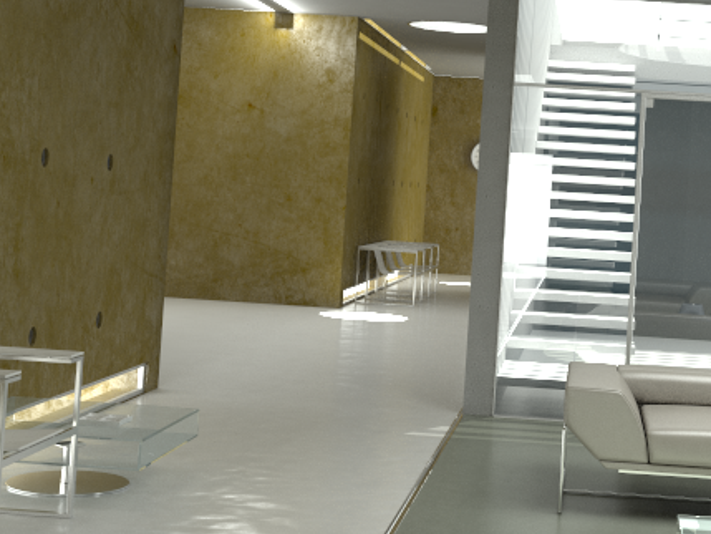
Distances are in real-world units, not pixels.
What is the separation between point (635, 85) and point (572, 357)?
1.77 meters

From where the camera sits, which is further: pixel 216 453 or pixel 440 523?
pixel 216 453

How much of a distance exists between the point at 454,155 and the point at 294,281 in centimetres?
819

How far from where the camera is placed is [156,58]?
9.33m

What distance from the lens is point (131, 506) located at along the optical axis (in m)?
6.46

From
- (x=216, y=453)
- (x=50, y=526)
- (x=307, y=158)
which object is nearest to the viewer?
(x=50, y=526)

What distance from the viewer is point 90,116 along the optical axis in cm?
824

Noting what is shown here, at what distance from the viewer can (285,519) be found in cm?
631

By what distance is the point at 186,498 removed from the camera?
666cm

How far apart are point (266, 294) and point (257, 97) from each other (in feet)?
7.31

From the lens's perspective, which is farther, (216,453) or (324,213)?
(324,213)

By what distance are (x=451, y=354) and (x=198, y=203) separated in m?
5.16

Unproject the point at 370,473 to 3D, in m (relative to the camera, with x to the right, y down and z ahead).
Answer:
(0.08, 1.01, 7.37)

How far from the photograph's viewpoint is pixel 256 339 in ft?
43.3

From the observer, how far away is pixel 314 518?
20.9 ft

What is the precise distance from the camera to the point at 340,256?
16.7 meters

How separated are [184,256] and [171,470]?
9.87 m

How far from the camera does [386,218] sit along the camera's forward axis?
20109 millimetres

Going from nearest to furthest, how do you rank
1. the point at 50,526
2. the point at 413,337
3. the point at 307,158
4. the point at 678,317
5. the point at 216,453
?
1. the point at 50,526
2. the point at 216,453
3. the point at 678,317
4. the point at 413,337
5. the point at 307,158

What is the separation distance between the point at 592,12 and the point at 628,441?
357cm

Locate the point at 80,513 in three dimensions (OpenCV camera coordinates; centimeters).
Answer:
(-111, 100, 631)

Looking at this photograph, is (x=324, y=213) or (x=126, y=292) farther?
(x=324, y=213)

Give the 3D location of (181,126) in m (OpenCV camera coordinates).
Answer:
(-1.95, -1.60, 16.95)
